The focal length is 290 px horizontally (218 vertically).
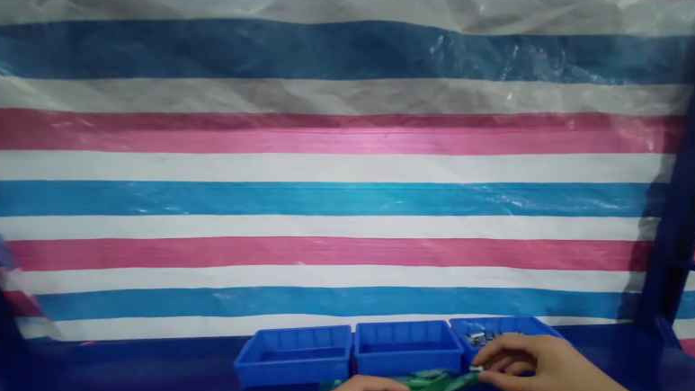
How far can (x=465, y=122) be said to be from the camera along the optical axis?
0.453 m

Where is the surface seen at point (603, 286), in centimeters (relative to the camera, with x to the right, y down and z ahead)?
(47.3, 21.5, 45.0)

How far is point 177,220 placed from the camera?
548 mm

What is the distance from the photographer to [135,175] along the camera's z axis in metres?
0.531

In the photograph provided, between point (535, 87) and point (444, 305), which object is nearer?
point (535, 87)

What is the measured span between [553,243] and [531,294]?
0.452 feet

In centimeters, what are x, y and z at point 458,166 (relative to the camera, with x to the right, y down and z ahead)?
(18.3, -6.2, 47.9)

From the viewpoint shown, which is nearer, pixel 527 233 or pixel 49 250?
pixel 527 233

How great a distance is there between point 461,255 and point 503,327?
0.176 metres

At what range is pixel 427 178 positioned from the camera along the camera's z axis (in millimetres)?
488

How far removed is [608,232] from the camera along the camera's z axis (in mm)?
451

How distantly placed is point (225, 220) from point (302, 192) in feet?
0.531

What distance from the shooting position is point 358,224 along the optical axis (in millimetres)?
512

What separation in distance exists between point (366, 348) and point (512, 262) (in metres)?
0.323

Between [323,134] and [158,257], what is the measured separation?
418 millimetres

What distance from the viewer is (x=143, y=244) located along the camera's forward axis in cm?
54.8

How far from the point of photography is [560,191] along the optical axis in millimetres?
463

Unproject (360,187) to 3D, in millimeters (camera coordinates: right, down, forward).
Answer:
(23, -16, 499)

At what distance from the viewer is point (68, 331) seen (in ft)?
1.763

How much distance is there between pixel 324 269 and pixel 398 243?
0.506ft

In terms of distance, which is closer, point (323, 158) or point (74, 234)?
point (323, 158)
